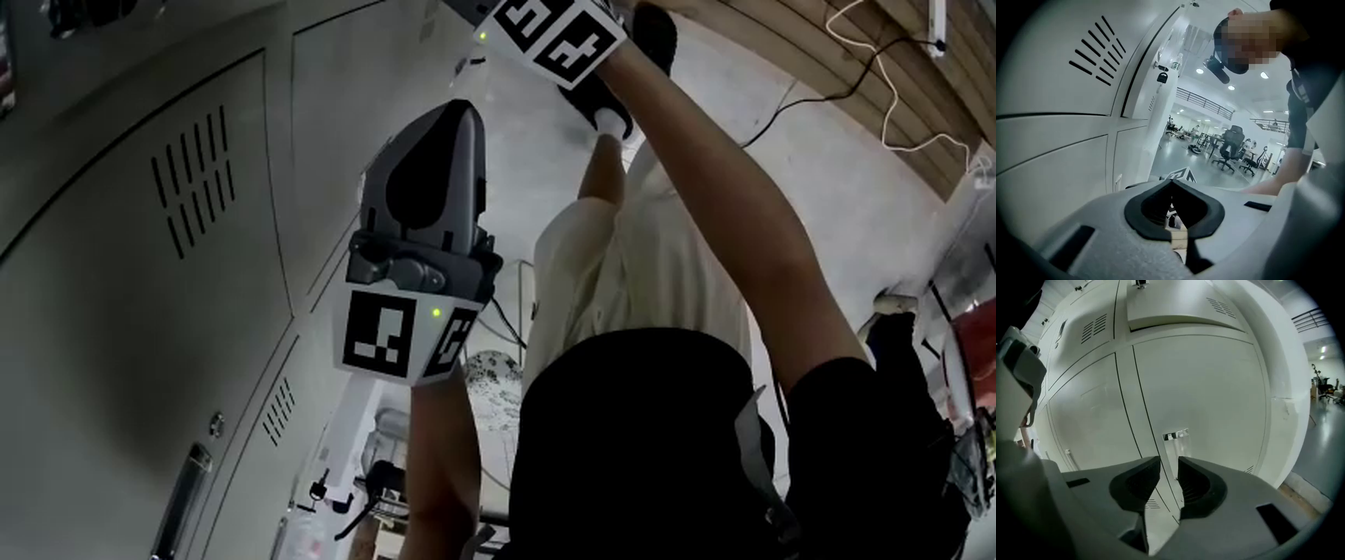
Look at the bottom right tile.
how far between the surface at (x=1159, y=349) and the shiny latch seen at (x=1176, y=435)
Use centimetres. 13.3cm
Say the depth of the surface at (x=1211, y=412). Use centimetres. 12.3cm
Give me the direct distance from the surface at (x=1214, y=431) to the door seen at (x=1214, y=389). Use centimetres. 6.9cm
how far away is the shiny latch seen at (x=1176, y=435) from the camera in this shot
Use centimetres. 12.7cm
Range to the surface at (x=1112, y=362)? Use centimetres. 10.0cm
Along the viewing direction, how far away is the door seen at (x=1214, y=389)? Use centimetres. 11.6cm
